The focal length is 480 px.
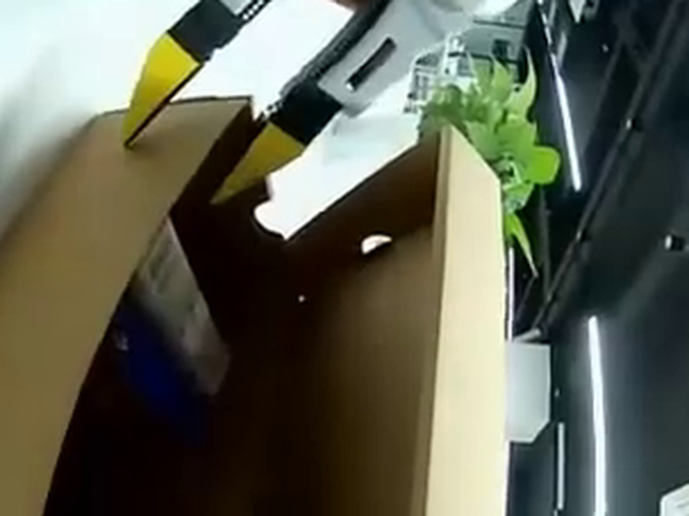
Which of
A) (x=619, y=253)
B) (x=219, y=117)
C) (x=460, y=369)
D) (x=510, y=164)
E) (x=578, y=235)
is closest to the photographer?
(x=460, y=369)

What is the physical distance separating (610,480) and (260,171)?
395.4cm

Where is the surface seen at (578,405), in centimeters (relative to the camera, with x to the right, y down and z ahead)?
(231.2, 141.0, 419.2)

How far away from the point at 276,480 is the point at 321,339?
7.3cm

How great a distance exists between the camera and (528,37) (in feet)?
20.28

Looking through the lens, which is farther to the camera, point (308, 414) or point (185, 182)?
point (308, 414)

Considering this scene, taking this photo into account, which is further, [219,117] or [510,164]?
[510,164]

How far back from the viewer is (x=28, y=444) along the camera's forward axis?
4.25 inches

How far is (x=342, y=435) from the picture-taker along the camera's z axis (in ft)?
0.64

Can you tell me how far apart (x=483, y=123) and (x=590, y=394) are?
4.14 m

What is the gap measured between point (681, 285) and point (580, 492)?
2.25 meters

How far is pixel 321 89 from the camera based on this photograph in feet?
0.64

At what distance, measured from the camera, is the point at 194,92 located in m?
0.33

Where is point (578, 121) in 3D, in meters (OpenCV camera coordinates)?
(2.583, -1.702, 4.960)

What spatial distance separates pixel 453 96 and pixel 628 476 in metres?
3.35

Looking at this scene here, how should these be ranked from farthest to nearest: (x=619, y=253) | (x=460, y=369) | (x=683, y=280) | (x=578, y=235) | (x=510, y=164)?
(x=578, y=235), (x=619, y=253), (x=683, y=280), (x=510, y=164), (x=460, y=369)

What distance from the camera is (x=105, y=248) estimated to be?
0.16 metres

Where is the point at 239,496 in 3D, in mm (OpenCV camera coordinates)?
(-55, 113, 210)

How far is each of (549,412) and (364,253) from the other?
5584mm

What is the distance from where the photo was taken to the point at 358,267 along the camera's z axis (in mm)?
255

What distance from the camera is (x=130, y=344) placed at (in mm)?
201

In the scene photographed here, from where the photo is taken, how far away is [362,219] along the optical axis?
0.25 metres

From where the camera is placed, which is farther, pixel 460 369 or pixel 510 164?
pixel 510 164
